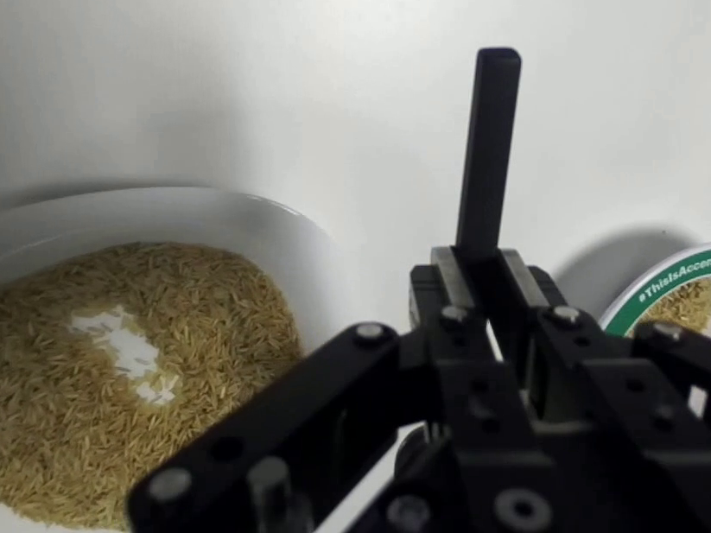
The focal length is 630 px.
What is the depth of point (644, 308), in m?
0.35
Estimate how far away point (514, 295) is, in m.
0.15
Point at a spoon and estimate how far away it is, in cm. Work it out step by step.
Position in the image: (490, 145)
Endpoints: (475, 263), (500, 47)
Size in pixels = sqrt((500 - 475)^2 + (263 - 47)^2) = 217 px
True size: about 5.5 cm
Distance = focal length * true size / size in pixels = 630 * 5.5 / 217 = 16.0 cm
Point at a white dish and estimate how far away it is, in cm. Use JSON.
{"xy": [163, 214], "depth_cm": 27.6}
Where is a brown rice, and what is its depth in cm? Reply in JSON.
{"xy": [77, 429], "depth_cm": 28.9}
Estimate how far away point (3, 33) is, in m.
0.24
